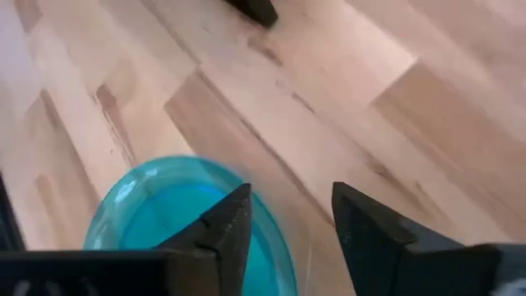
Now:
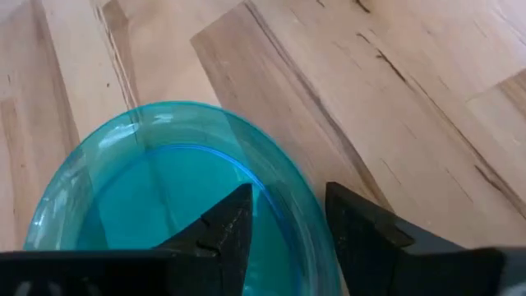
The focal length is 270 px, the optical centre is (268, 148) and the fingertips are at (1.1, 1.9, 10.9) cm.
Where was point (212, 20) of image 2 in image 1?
[176, 90]
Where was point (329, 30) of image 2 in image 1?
[257, 83]
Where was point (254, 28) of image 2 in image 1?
[206, 90]
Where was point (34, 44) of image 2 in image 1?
[50, 129]
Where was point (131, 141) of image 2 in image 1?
[136, 192]
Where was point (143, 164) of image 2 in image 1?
[148, 206]
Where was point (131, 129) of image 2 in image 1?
[134, 185]
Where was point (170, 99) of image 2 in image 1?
[159, 155]
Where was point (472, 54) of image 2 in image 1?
[354, 82]
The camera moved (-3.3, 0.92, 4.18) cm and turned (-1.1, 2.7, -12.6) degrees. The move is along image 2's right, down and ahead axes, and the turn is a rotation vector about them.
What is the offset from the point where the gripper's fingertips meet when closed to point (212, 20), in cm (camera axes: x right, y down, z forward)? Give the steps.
Match in image 1: (176, 90)
Lens distortion: small
With the camera's turn undone = (176, 90) rotated by (1.1, -2.7, 12.6) degrees = (177, 63)
Parallax in y = 63 - 20 = 43 px
Pixels from centre = 63 - 148 = -85 px
Depth = (focal length * move down - pixels from centre * move ahead) / parallax = (270 * 0.92 - (-85) * 4.18) / 43 = (248.4 - (-355.3)) / 43 = 603.7 / 43 = 14.0 cm
Right of the camera = (x - centre x) * depth / focal length = (212 - 268) * 14.0 / 270 = -2.9 cm
Down from the camera = (y - centre y) * depth / focal length = (20 - 148) * 14.0 / 270 = -6.6 cm
Offset = (right, down, depth) - fingertips = (-2.9, -6.6, 14.0) - (1.1, 1.9, 10.9) = (-4.0, -8.5, 3.1) cm
If I closed now, would that point be between the fingertips? no
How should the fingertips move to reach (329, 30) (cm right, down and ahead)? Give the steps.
Match in image 1: (257, 83)
Lens distortion: small
With the camera's turn undone = (257, 83) rotated by (1.1, -2.7, 12.6) degrees = (259, 75)
Parallax in x = 259 - 329 = -70 px
Pixels from centre = 259 - 268 = -9 px
Depth = (focal length * move right - pixels from centre * move ahead) / parallax = (270 * (-3.3) - (-9) * 4.18) / (-70) = (-891 - (-37.62)) / (-70) = -853.38 / (-70) = 12.2 cm
Right of the camera = (x - centre x) * depth / focal length = (329 - 268) * 12.2 / 270 = 2.8 cm
Down from the camera = (y - centre y) * depth / focal length = (30 - 148) * 12.2 / 270 = -5.3 cm
Offset = (right, down, depth) - fingertips = (2.8, -5.3, 12.2) - (1.1, 1.9, 10.9) = (1.7, -7.2, 1.3) cm
If I closed now, would that point be between the fingertips? no
